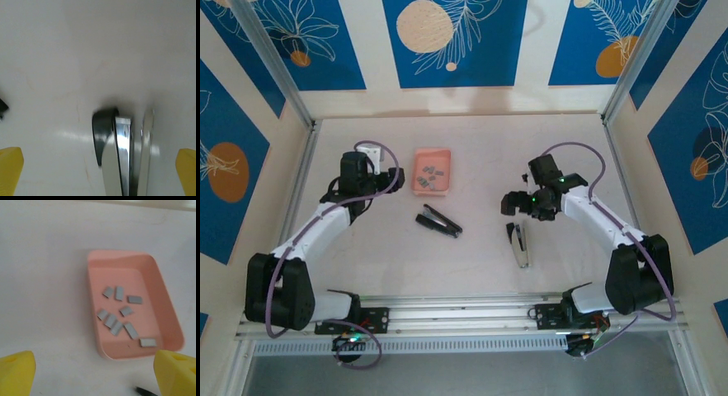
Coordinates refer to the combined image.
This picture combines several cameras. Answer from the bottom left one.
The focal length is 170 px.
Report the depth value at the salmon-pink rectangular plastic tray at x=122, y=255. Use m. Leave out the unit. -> 0.304
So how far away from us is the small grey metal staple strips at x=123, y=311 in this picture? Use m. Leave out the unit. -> 0.285
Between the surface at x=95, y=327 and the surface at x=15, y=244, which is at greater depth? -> surface at x=15, y=244
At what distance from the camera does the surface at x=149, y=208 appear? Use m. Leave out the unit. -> 0.461
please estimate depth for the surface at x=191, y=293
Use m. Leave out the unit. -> 0.355
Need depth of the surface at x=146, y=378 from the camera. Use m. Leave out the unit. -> 0.250
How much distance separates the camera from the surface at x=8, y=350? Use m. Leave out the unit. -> 0.219
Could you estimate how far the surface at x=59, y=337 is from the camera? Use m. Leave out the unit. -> 0.244
